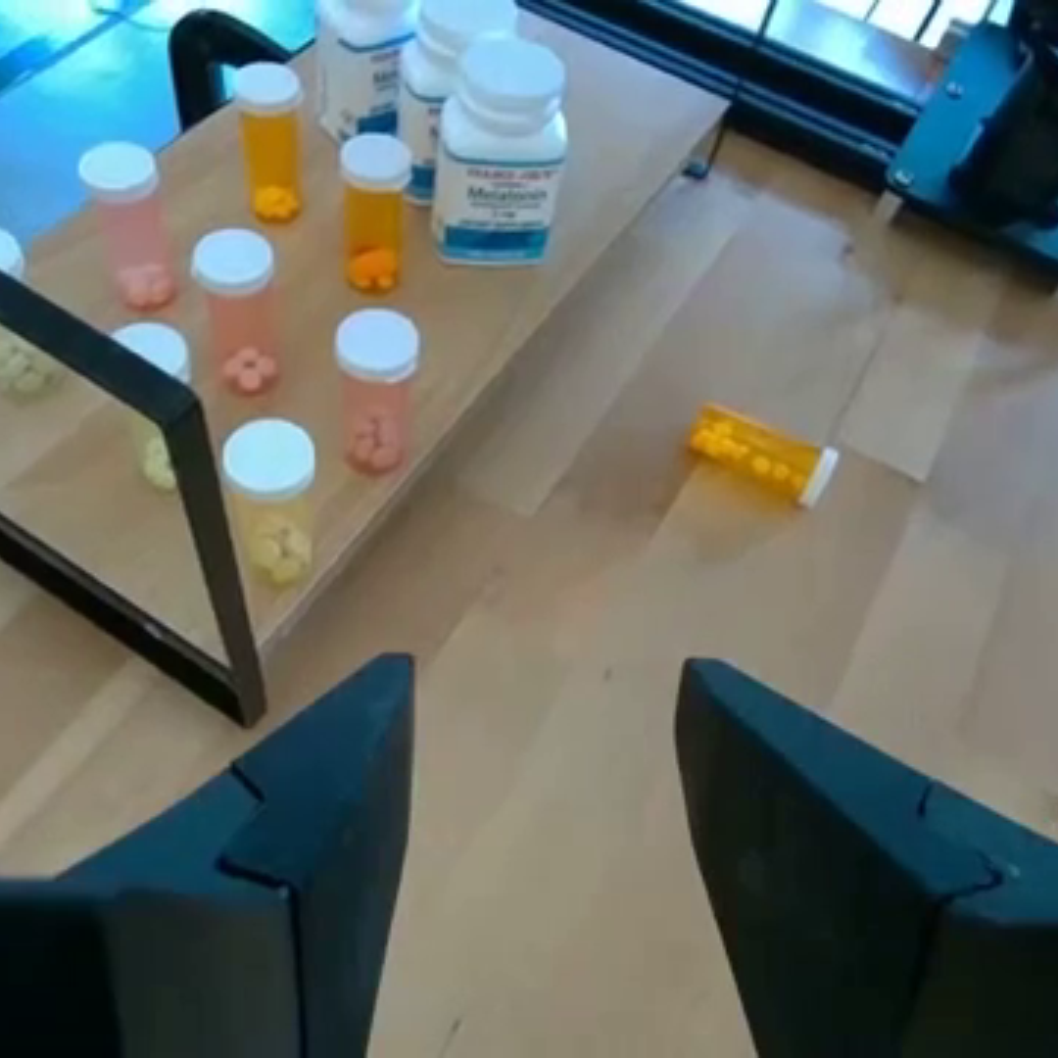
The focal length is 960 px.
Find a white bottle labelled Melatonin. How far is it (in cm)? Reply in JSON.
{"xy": [504, 121], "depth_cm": 38.0}
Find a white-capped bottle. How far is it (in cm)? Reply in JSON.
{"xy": [354, 83], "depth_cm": 42.5}
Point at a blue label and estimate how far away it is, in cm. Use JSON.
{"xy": [477, 245], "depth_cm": 41.9}
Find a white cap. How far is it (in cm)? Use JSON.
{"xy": [268, 456], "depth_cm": 28.6}
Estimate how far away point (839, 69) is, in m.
0.601
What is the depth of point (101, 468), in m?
0.348
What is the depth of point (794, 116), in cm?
58.1
